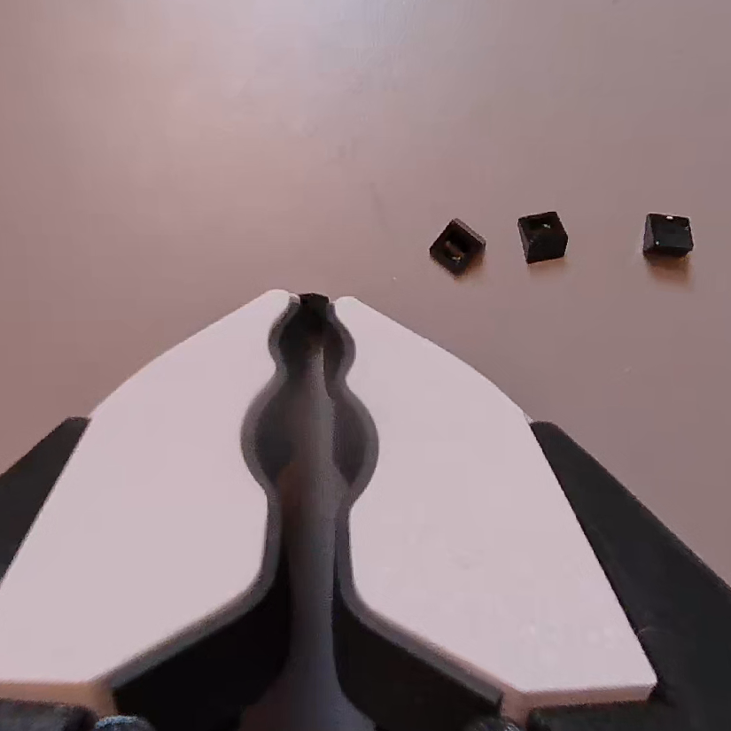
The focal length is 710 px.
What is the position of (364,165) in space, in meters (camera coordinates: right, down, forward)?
(-0.001, -0.043, 0.152)

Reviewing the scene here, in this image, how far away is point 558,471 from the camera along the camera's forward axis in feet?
0.292

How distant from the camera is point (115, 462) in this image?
86 mm

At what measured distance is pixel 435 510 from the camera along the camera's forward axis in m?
0.083

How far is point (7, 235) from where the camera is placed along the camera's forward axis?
14.9 cm

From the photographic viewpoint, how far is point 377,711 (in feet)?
0.244

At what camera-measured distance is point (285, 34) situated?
154 millimetres

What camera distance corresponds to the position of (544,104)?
153 mm

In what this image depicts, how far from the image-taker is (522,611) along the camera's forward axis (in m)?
0.071

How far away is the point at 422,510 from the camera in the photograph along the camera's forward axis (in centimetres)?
8.2
